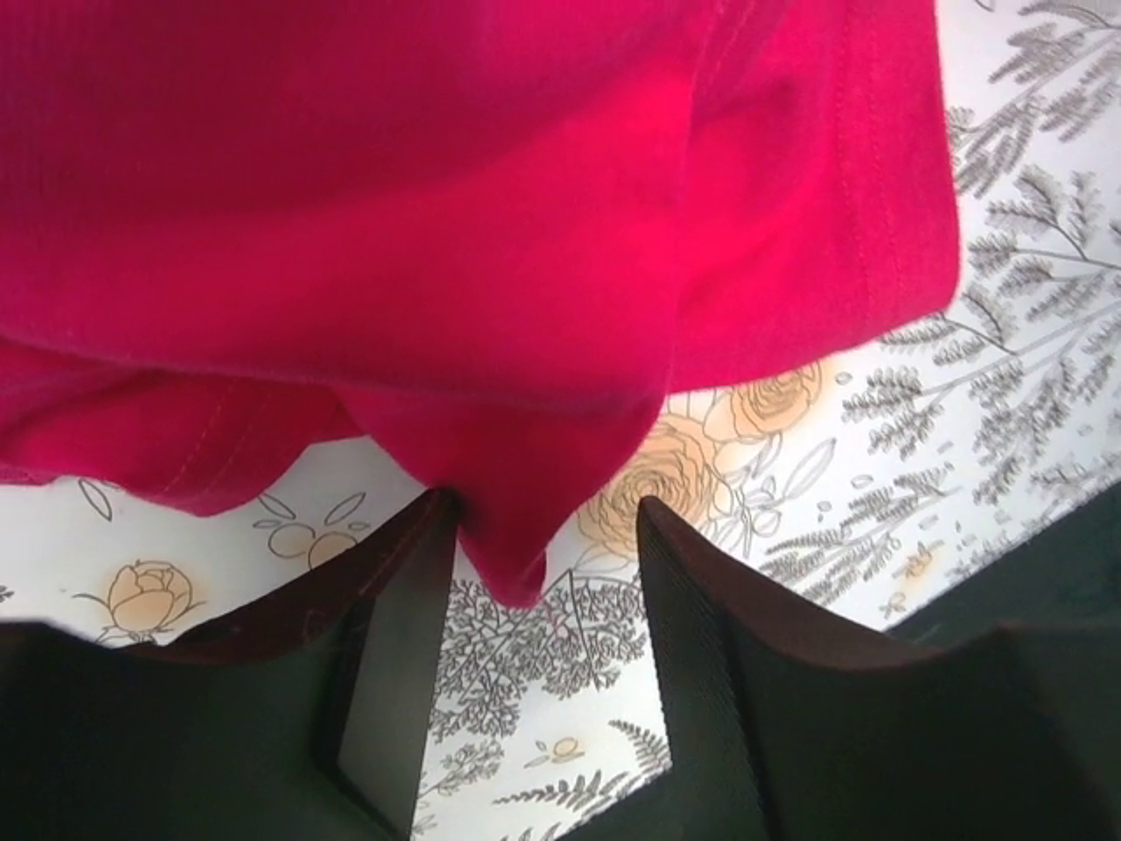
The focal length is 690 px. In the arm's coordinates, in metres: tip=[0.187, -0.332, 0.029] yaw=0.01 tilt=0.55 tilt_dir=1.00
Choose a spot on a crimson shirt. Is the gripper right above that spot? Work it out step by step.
Crimson shirt: at (438, 211)
Where the gripper would land: (540, 509)
Gap right in the image: about -0.023 m
Gap up in the image: about 0.066 m
Image right, in the arm's axes = (cos(yaw), sin(yaw)) = (cos(0.01), sin(0.01)) = (1.000, 0.010)
Image up, in the arm's axes = (-sin(yaw), cos(yaw)) = (-0.010, 1.000)
Move = gap right * image right + gap up * image up = -0.023 * (1.000, 0.010) + 0.066 * (-0.010, 1.000) = (-0.024, 0.066) m
New position = tip + move = (0.187, -0.332) + (-0.024, 0.066) = (0.163, -0.266) m
Length of the move = sqrt((-0.024)^2 + 0.066^2) = 0.070 m
Lined up (within 0.02 m)? 0.070 >= 0.02, so no
